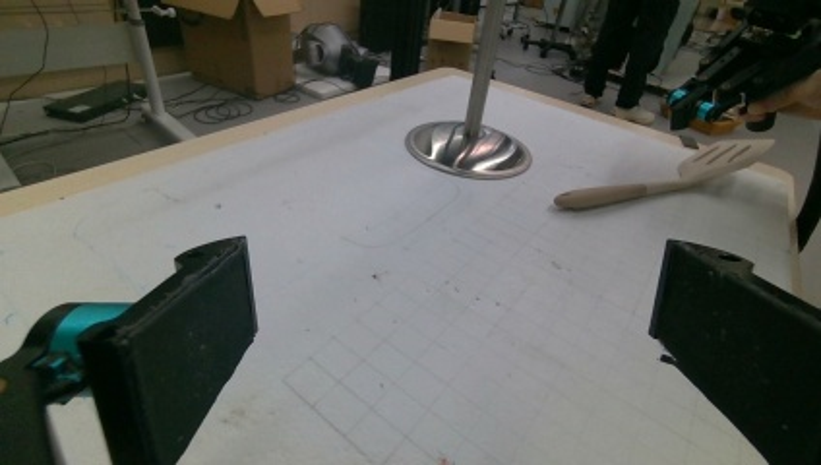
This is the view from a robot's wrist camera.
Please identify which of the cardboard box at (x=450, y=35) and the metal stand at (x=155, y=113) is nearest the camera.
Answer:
Of the cardboard box at (x=450, y=35) and the metal stand at (x=155, y=113), the one in front from the camera's view is the metal stand.
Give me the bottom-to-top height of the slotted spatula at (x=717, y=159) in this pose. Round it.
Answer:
The slotted spatula at (x=717, y=159) stands 2 in high.
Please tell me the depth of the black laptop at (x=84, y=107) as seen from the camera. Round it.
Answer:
In camera coordinates, the black laptop at (x=84, y=107) has a depth of 71 in.
